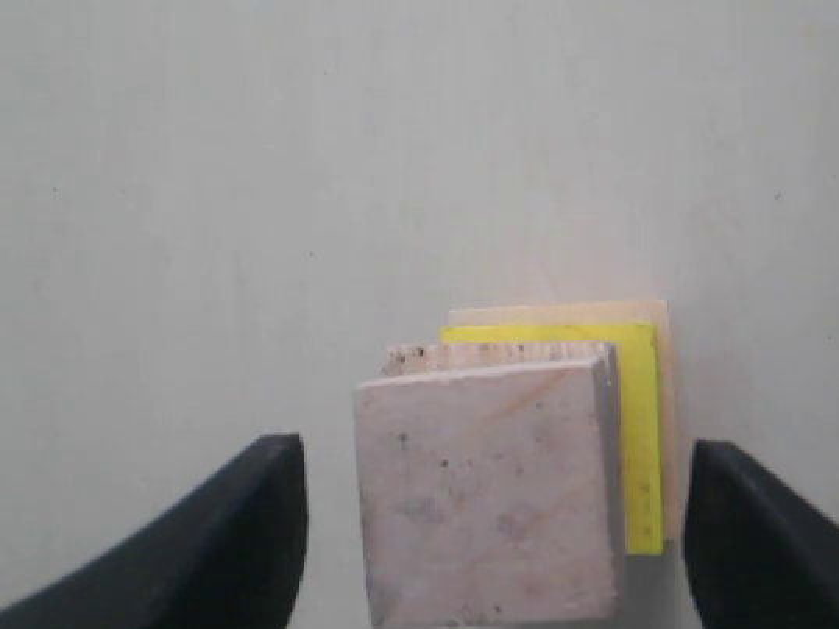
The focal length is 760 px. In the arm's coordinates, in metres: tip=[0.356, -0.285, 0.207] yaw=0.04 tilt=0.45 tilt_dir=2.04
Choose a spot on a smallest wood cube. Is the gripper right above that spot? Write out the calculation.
Smallest wood cube: at (493, 515)
Spot straight below the gripper: (509, 492)
Gap right in the image ≈ -0.002 m
Gap up in the image ≈ -0.004 m
Image right, in the arm's axes = (cos(yaw), sin(yaw)) = (cos(0.04), sin(0.04)) = (0.999, 0.040)
Image up, in the arm's axes = (-sin(yaw), cos(yaw)) = (-0.040, 0.999)
Move = gap right * image right + gap up * image up = -0.002 * (0.999, 0.040) + (-0.004) * (-0.040, 0.999) = (-0.002, -0.004) m
Target = tip + move = (0.356, -0.285) + (-0.002, -0.004) = (0.354, -0.289) m
Length of the move = sqrt((-0.002)^2 + (-0.004)^2) = 0.004 m
Lined up (within 0.02 m)? 0.004 < 0.02, so yes
